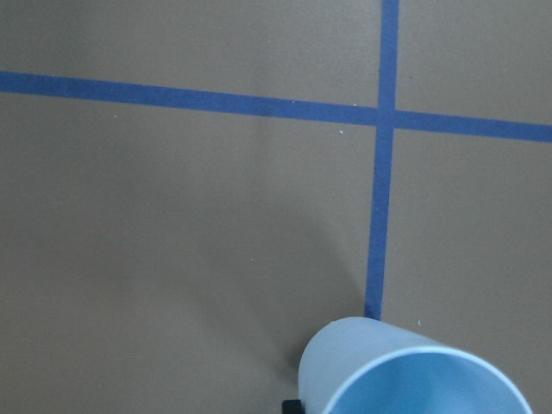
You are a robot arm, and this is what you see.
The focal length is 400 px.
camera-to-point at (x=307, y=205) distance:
8.5 inches
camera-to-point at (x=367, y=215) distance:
8.7 inches
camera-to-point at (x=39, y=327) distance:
7.8 inches
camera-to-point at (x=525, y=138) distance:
9.1 inches
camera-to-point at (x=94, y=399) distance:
8.0 inches
